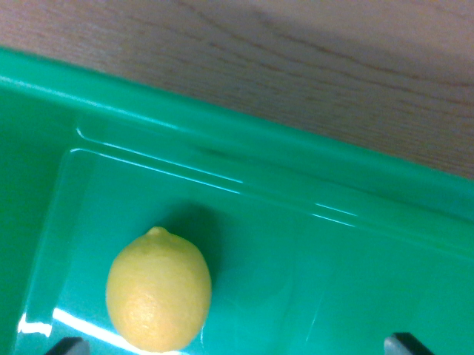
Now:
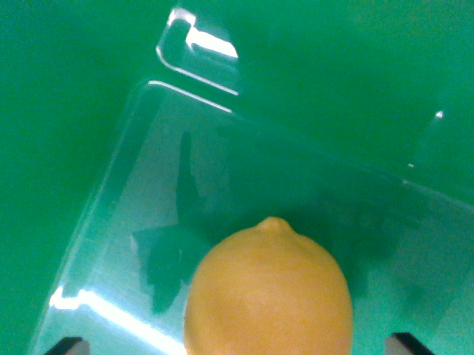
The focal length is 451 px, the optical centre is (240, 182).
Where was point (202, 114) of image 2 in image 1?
[111, 165]
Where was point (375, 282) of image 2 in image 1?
[235, 259]
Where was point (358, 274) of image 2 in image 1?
[224, 255]
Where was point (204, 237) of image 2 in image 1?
[123, 245]
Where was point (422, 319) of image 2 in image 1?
[268, 278]
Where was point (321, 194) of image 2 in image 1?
[194, 207]
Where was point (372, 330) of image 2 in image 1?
[237, 290]
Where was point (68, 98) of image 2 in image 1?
[20, 171]
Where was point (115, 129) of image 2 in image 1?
[56, 182]
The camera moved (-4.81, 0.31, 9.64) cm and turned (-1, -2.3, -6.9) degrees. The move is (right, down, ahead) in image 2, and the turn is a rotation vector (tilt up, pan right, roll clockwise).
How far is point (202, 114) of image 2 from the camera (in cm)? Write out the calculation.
In image 1: (111, 165)
Lens distortion: small
Without the rotation = (111, 165) rotated by (1, 2.3, 6.9) degrees = (134, 143)
Shift in x = 134 − 202 = -68 px
Pixels from centre = 134 − 240 = -106 px
Depth = (focal length × move right − pixels from centre × move ahead) ÷ shift = (451 × (-4.81) − (-106) × 9.64) ÷ (-68) = (-2169.31 − (-1021.84)) ÷ (-68) = -1147.47 ÷ (-68) = 16.9 cm
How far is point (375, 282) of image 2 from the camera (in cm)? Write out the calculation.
In image 1: (235, 259)
Lens distortion: small
Without the rotation = (235, 259) rotated by (1, 2.3, 6.9) degrees = (244, 251)
Shift in x = 244 − 375 = -131 px
Pixels from centre = 244 − 240 = 4 px
Depth = (focal length × move right − pixels from centre × move ahead) ÷ shift = (451 × (-4.81) − 4 × 9.64) ÷ (-131) = (-2169.31 − 38.56) ÷ (-131) = -2207.87 ÷ (-131) = 16.9 cm
